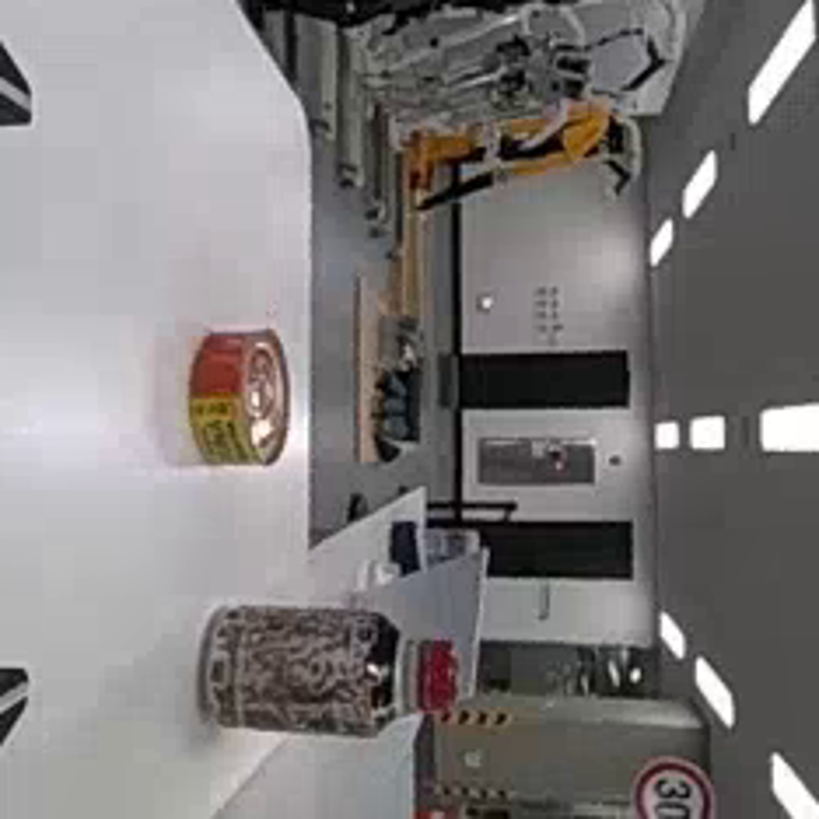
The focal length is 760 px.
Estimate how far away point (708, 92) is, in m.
7.558
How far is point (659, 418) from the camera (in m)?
10.352
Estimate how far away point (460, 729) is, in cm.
781.5
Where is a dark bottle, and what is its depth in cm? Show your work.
Position in the image: (313, 670)
Opposite edges: (203, 667), (455, 677)
Apparent size = √((455 - 203)² + (677 - 667)²) = 252 px
True size ≈ 13.7 cm
Distance from the camera = focal length · true size / apparent size = 760 · 13.7 / 252 = 41.3 cm
